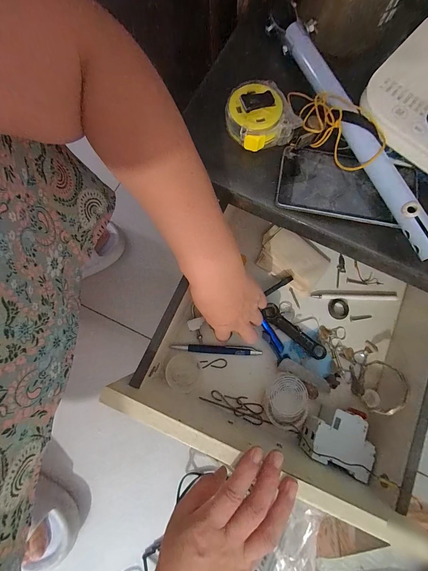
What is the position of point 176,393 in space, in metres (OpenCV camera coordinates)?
(-0.051, 0.149, 0.342)

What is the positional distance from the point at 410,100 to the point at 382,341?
304mm

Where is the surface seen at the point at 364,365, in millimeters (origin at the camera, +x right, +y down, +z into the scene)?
(222, 116, 356)

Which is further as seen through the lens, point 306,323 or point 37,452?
point 306,323

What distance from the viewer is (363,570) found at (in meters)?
0.303

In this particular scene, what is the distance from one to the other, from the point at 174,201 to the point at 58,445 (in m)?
0.519

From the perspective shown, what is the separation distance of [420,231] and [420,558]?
0.401 meters

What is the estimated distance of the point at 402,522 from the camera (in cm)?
32.9

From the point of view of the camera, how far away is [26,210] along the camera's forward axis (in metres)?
0.199

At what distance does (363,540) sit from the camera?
0.328 m

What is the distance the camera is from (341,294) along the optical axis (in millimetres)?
378

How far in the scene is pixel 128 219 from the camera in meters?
0.546

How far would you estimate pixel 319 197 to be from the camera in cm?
24.5

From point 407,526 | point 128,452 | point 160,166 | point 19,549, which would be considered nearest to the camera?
point 160,166

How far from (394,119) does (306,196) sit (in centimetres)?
11.1

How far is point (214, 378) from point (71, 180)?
0.991 ft

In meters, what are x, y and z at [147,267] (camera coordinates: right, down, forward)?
(-0.145, -0.041, 0.541)

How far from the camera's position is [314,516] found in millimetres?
392

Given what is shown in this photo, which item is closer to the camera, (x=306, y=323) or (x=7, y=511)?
(x=7, y=511)

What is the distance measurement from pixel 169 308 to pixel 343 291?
271mm

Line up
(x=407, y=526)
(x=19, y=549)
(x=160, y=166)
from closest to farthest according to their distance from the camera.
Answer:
1. (x=160, y=166)
2. (x=19, y=549)
3. (x=407, y=526)

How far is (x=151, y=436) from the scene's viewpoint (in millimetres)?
495

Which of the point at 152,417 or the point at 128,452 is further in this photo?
the point at 128,452
